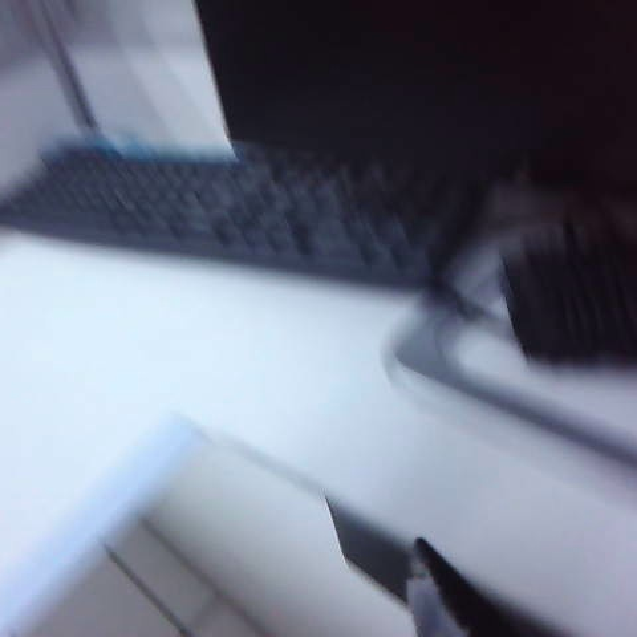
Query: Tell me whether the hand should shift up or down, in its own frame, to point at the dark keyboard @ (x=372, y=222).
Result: down
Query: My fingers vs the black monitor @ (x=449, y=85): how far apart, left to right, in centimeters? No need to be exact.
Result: right 9
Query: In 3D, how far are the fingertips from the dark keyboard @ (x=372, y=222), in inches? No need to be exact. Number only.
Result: 12
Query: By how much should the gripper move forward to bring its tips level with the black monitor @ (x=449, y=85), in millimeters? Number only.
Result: 197
